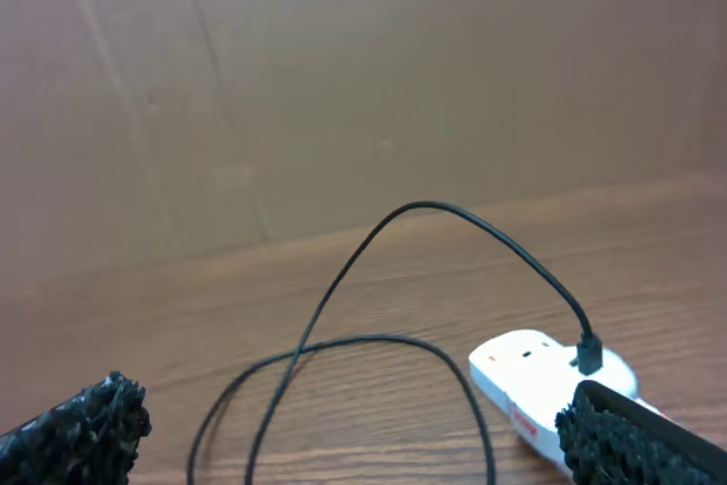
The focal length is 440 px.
Prompt: Quick one: lateral offset from the jaws to the connector at (x=589, y=349)?
(1) left by 0.126 m (2) right by 0.126 m
Response: 2

Prompt: Would a 0.07 m advance of the TCP along its approach vector fall short of the connector at (x=589, y=349)?
(1) No (2) Yes
Response: 2

